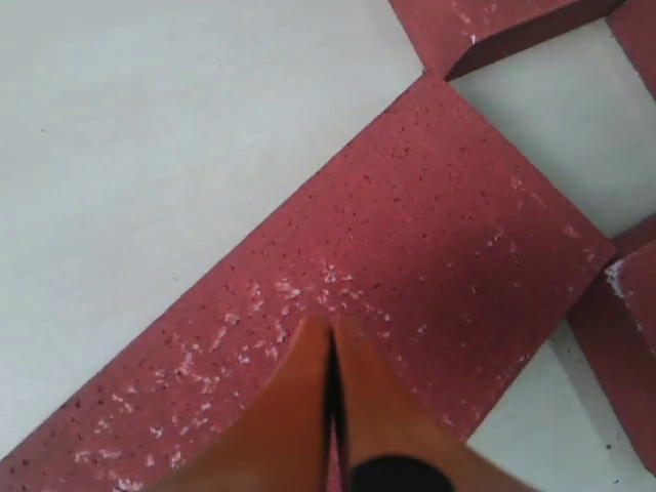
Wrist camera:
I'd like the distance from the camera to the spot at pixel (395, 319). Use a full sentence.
The camera is separated from the spot at pixel (395, 319) by 8.0 inches.
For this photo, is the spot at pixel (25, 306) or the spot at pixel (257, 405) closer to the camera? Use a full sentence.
Between the spot at pixel (25, 306) and the spot at pixel (257, 405), the one closer to the camera is the spot at pixel (257, 405).
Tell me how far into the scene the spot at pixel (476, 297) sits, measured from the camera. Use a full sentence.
The spot at pixel (476, 297) lies at roughly 8.3 inches from the camera.
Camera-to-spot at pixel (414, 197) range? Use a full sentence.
The z-distance from the camera to the spot at pixel (414, 197) is 8.4 inches.
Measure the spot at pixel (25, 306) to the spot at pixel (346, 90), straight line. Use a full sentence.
In the real scene, the spot at pixel (25, 306) and the spot at pixel (346, 90) are separated by 7.3 inches, point to point.
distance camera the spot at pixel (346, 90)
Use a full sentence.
The scene depth at the spot at pixel (346, 90) is 10.8 inches.
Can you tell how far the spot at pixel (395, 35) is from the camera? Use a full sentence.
The depth of the spot at pixel (395, 35) is 11.2 inches.
